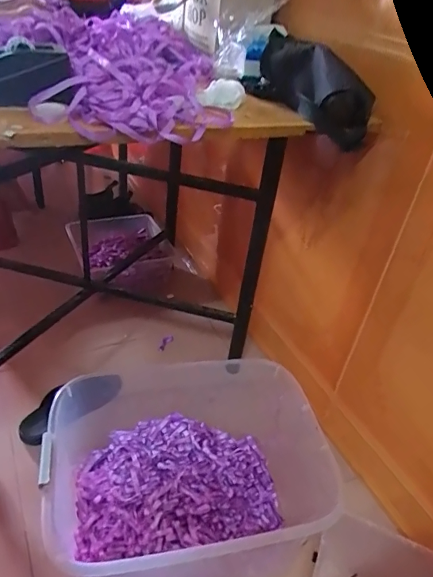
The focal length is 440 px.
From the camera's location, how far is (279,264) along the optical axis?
1.186 meters

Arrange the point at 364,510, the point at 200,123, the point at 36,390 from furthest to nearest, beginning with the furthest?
the point at 36,390 > the point at 364,510 > the point at 200,123

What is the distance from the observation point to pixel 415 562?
79.8 centimetres

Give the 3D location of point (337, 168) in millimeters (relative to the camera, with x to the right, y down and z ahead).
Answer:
(237, -236, 868)

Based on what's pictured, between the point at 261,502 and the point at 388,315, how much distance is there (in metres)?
0.457

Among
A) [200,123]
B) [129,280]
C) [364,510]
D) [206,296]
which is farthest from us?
[206,296]

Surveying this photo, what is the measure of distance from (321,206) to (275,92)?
251 millimetres

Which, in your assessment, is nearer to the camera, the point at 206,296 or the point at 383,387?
the point at 383,387

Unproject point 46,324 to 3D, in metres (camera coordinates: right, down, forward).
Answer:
(-0.405, 0.087, 1.055)

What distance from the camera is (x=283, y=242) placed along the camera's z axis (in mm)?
1135

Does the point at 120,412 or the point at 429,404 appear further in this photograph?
the point at 120,412

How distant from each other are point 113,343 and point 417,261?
881 millimetres

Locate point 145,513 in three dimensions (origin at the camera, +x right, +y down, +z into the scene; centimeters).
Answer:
(-12.7, 40.4, 79.3)

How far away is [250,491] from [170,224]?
872 mm

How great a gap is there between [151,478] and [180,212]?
3.342 ft

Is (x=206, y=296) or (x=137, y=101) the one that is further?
(x=206, y=296)

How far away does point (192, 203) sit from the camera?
5.206ft

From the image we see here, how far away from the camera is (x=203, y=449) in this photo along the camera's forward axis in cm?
91.4

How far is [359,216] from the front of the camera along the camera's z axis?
915mm

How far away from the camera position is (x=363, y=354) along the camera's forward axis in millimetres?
902

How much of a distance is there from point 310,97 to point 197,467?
708 mm

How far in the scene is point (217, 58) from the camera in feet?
2.665

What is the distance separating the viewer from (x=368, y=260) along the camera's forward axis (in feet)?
3.022
